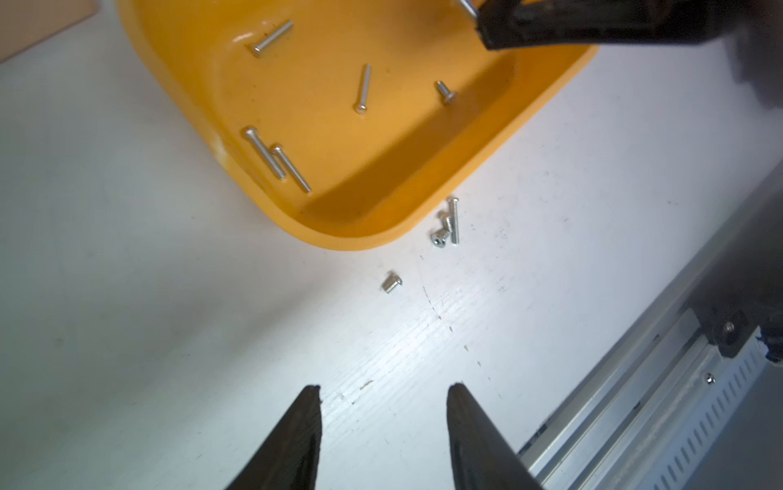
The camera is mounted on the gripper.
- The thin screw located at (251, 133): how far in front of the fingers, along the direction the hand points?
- 11.6 centimeters.
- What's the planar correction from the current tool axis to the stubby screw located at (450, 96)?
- 4.6 centimeters to the right and 8.6 centimeters up.
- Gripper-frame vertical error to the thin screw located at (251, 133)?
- 6.7 centimeters up.
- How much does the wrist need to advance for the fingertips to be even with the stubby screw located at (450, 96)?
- 16.6 centimeters.
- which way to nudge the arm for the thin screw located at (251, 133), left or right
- Left.
